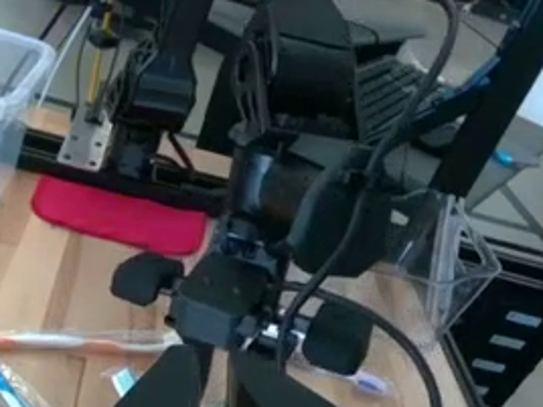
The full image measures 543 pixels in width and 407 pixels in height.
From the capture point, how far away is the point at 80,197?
708 millimetres

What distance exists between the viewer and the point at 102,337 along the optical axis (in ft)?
1.749

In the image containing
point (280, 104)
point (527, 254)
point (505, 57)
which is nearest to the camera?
point (280, 104)

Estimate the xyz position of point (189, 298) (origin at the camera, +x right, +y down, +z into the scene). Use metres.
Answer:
(-0.052, 0.059, 0.402)

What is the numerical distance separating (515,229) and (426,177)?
2396mm

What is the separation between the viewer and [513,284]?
85.6 centimetres

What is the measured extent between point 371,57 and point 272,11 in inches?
33.10

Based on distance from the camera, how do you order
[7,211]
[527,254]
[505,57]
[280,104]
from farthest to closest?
[527,254] → [505,57] → [7,211] → [280,104]

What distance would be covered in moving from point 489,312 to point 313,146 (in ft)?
1.794

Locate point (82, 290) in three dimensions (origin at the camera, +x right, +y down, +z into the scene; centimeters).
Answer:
(-17.5, 8.0, 58.3)

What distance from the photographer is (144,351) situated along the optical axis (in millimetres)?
540

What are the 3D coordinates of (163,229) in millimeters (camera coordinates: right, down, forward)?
(-120, 29, 714)

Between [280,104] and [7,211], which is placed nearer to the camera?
[280,104]

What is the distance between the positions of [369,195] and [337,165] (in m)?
0.025

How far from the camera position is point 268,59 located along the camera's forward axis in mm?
433

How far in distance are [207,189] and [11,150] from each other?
0.247 m

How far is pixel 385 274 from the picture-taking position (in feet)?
2.630

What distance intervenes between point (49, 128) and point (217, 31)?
314mm

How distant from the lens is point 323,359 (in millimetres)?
444

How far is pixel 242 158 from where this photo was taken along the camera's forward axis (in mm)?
438

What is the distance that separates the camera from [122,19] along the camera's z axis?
1172mm

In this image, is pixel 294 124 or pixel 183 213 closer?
pixel 294 124
